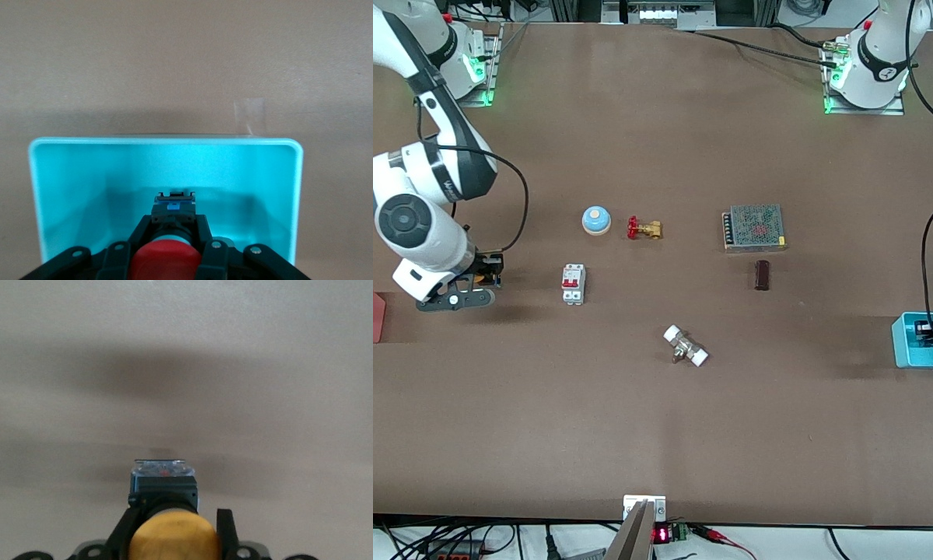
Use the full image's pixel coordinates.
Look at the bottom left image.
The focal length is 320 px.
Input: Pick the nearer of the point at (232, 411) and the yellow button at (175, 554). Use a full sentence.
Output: From the camera's viewpoint, the closer of the point at (232, 411) and the yellow button at (175, 554) is the yellow button at (175, 554).
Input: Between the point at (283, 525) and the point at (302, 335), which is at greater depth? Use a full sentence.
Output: As for the point at (283, 525) and the point at (302, 335), the farther away is the point at (283, 525).
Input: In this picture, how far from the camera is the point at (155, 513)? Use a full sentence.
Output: From the lens, the point at (155, 513) is about 136 millimetres away.
